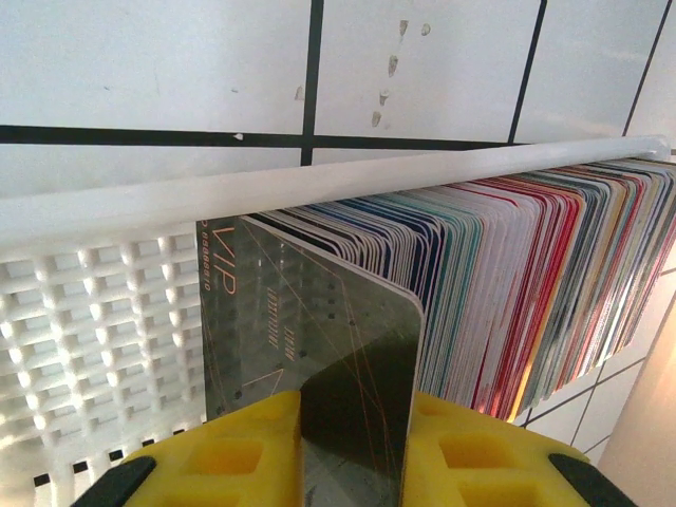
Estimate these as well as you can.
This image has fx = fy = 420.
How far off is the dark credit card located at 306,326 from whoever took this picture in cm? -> 8.0 centimetres.
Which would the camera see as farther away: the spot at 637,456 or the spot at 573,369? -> The spot at 637,456.
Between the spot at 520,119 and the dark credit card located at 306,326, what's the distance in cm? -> 14.8 centimetres.
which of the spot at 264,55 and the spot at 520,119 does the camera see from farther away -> The spot at 520,119.
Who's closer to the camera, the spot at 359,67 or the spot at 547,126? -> The spot at 359,67.
